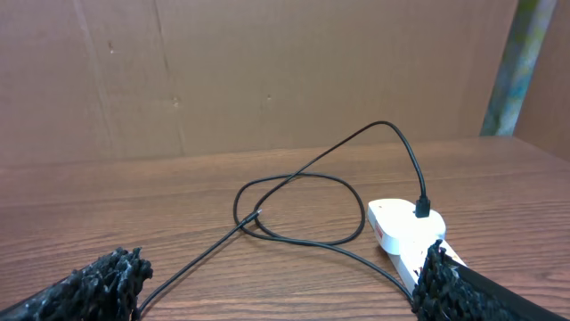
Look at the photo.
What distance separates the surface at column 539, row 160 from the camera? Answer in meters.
Approximately 0.531 m.

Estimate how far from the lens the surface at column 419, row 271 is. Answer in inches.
Approximately 10.9 in.

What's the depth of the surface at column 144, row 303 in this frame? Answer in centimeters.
Approximately 29.1 cm.

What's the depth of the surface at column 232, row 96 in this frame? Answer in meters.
Approximately 0.588 m.

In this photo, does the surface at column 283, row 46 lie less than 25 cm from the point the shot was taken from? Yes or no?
No.

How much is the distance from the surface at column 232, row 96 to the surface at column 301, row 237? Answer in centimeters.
Approximately 33.7 cm.

